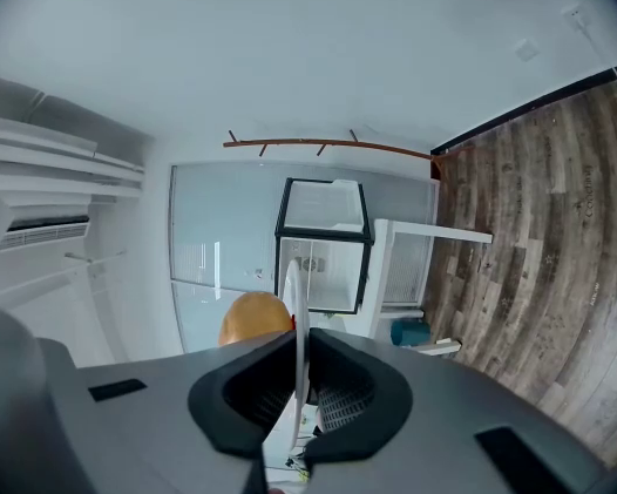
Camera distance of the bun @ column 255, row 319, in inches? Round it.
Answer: 5 inches.
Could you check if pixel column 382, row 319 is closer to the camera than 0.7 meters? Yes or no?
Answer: No
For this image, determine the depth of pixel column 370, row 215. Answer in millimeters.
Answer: Roughly 1343 millimeters.
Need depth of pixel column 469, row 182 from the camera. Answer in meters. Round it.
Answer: Maybe 0.94 meters.
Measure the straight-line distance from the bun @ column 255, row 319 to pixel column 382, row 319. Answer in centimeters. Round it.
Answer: Just about 157 centimeters.
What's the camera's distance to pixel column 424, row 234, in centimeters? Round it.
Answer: It's 76 centimeters away.
